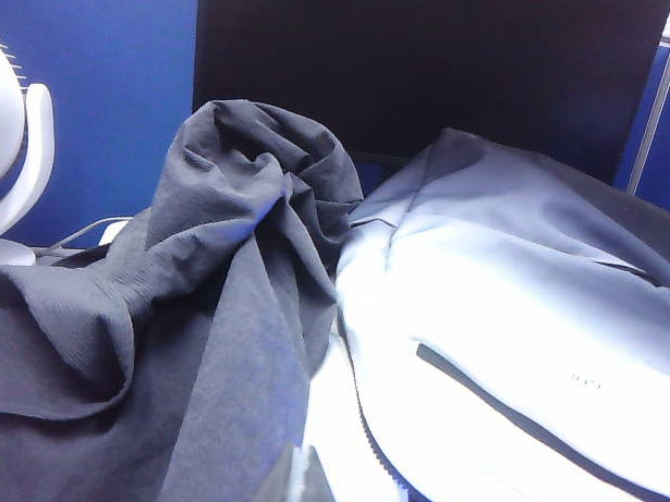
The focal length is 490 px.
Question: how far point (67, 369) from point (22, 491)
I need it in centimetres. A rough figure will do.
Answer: Somewhere around 6 centimetres.

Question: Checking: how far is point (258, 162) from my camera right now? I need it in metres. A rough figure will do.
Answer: Around 0.37 metres.

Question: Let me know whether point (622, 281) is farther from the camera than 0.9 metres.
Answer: no

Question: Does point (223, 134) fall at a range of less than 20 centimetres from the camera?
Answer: no

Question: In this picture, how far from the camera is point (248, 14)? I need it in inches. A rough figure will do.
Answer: It's 21 inches away.

